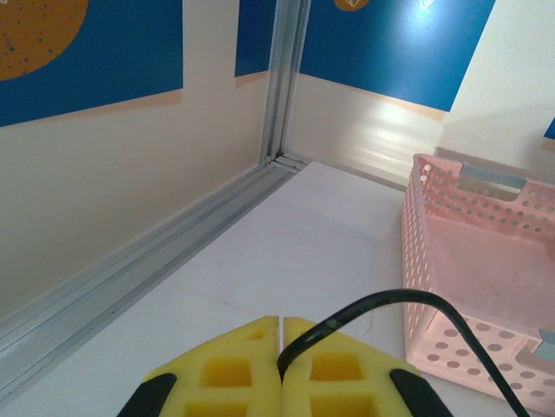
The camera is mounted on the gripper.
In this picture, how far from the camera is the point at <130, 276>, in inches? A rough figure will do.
13in, roughly.
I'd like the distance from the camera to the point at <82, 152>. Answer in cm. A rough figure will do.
Depth: 31cm.
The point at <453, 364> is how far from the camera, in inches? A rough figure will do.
Around 10in.
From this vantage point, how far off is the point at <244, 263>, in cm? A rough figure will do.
The camera is 35cm from the point at <244, 263>.
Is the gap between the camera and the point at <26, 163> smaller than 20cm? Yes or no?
No.
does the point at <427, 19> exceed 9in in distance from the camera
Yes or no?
Yes.
